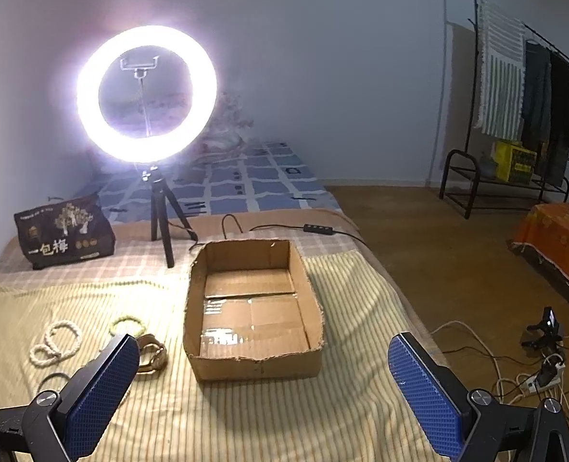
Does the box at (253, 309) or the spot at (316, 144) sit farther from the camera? Depth comparison of the box at (253, 309) and the spot at (316, 144): the farther is the spot at (316, 144).
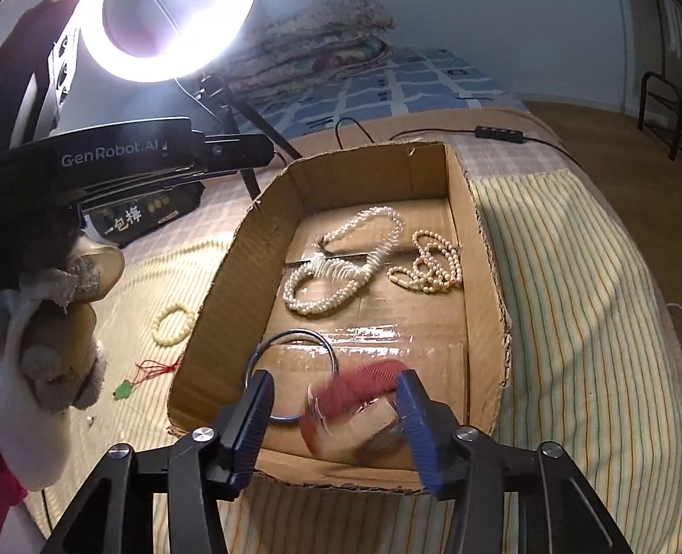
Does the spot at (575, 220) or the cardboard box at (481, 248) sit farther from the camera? Depth comparison of the spot at (575, 220) and the cardboard box at (481, 248): the farther is the spot at (575, 220).
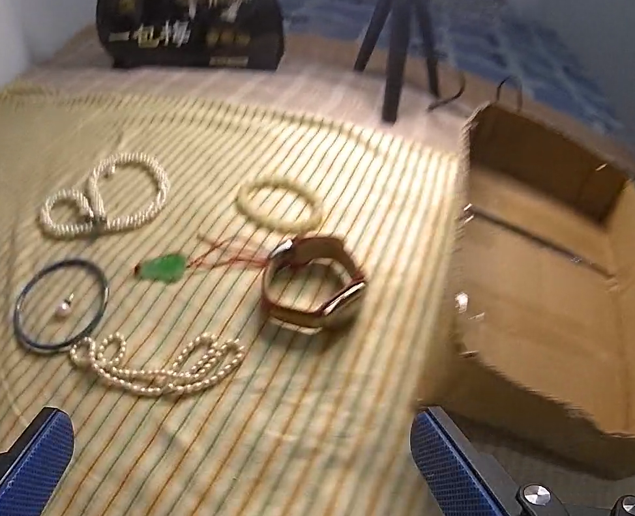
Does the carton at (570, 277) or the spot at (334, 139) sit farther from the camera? Depth comparison of the carton at (570, 277) and the spot at (334, 139): the farther is the spot at (334, 139).
